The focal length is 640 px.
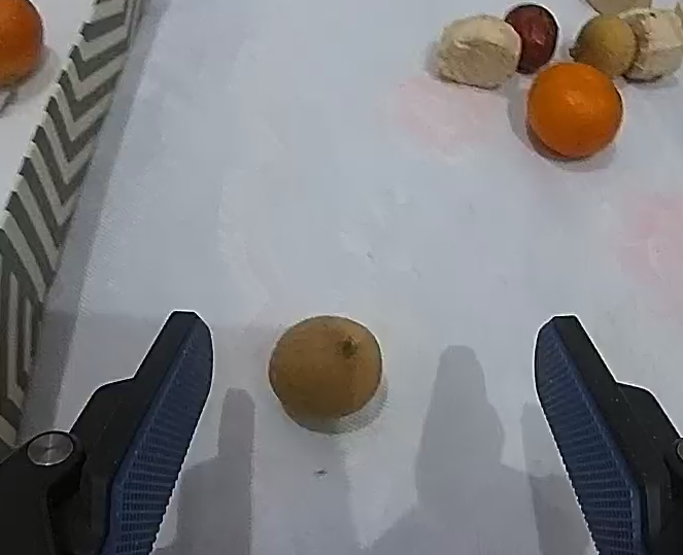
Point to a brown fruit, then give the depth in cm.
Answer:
(325, 372), 13.6 cm

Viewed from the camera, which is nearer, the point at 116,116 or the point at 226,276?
the point at 226,276

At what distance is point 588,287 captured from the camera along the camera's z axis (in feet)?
0.572

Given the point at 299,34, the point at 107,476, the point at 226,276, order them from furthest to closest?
the point at 299,34 > the point at 226,276 > the point at 107,476

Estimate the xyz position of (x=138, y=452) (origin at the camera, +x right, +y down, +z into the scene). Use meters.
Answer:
(-0.028, 0.025, 0.085)

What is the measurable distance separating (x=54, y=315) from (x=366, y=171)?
100 millimetres

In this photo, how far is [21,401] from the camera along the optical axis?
138 mm

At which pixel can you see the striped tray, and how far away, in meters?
(91,81), 0.169 meters

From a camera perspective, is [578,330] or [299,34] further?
[299,34]

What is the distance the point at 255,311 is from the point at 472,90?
0.360ft

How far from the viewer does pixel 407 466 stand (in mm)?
147

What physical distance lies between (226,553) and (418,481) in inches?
1.88

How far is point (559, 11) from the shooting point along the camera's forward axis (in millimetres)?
238

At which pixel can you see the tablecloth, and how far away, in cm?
[338,143], 19.3 cm

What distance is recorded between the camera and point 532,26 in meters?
0.208

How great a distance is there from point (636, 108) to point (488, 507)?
0.510ft

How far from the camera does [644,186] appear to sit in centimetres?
19.4

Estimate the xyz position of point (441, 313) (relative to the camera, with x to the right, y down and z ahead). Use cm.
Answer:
(2.6, 1.0, 16.8)

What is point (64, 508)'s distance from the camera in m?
0.074

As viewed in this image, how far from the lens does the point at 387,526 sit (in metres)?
0.140
